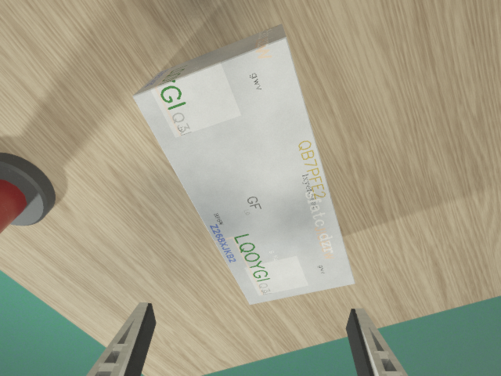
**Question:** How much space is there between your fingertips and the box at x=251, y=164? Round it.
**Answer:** 6 inches

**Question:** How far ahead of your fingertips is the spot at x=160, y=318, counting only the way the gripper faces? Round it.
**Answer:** 9 inches

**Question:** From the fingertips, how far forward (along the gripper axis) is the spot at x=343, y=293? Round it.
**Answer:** 9 inches

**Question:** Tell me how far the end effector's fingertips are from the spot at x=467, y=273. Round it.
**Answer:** 16 inches

